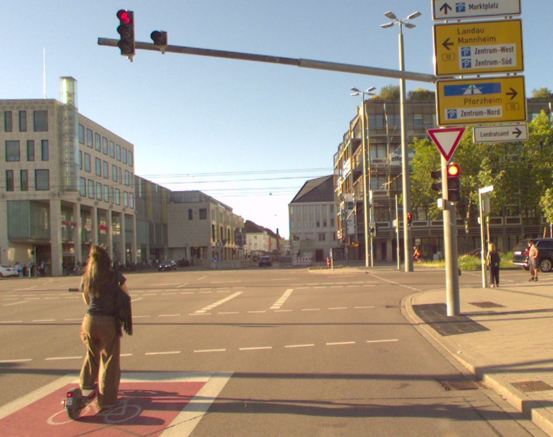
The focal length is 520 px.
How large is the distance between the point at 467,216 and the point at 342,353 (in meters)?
62.0

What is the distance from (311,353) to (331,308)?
5697 mm

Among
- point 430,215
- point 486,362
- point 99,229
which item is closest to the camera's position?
point 486,362

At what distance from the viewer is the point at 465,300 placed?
44.7 ft

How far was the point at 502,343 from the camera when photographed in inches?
288

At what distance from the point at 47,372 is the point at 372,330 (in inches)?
208

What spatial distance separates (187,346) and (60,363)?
6.02 feet

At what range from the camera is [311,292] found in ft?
60.2

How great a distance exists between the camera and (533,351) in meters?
6.70

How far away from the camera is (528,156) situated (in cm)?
5815

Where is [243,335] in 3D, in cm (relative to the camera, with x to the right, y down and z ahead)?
(-53, 208, 924)

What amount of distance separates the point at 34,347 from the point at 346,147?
6854 centimetres

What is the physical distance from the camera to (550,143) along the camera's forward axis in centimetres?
6630

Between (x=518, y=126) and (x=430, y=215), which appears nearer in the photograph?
(x=518, y=126)

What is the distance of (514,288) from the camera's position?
16.4 metres

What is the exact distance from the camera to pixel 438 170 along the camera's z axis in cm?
5636

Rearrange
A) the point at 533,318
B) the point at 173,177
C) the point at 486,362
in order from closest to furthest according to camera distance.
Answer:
the point at 486,362, the point at 533,318, the point at 173,177

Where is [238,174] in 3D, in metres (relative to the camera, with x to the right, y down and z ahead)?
(-2.28, -2.79, 34.87)

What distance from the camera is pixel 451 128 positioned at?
1103cm

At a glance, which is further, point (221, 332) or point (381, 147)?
point (381, 147)

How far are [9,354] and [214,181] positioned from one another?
29.9 meters

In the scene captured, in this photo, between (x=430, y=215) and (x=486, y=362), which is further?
(x=430, y=215)

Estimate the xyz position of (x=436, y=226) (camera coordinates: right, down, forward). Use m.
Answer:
(21.18, 1.15, 65.51)
